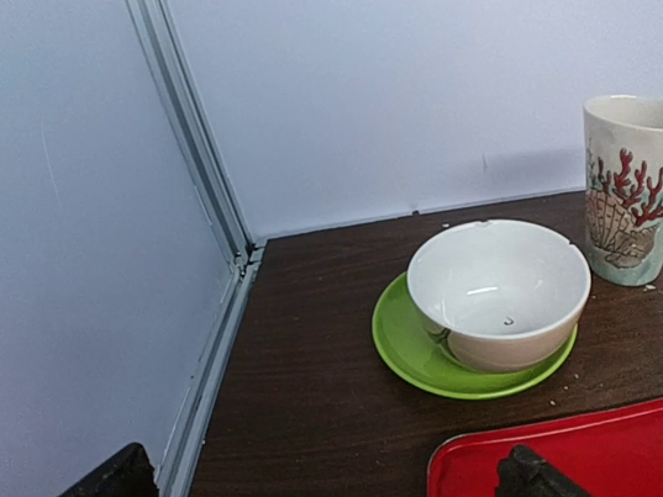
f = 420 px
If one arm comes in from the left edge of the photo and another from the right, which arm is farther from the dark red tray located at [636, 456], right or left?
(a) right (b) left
b
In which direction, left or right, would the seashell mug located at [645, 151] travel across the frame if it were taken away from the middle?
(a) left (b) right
b
